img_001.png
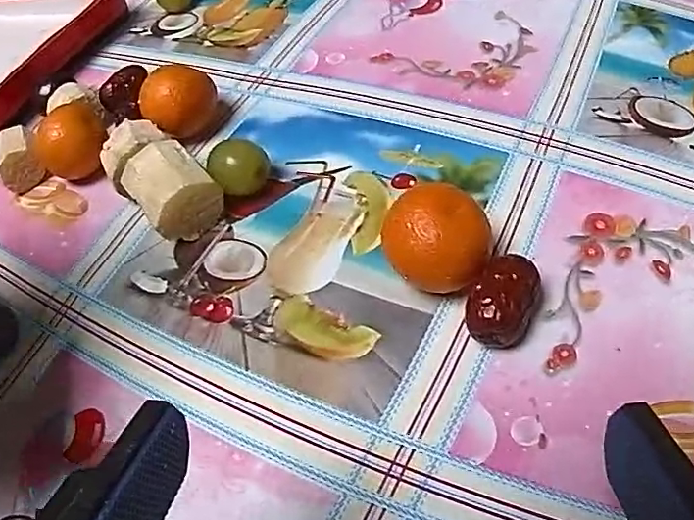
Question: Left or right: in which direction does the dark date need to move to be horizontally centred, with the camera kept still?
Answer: Left

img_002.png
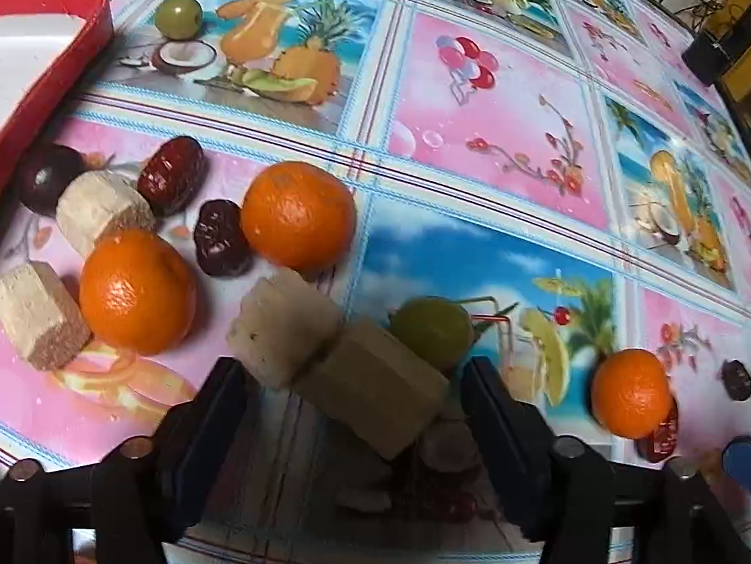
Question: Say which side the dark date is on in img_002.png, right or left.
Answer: Left

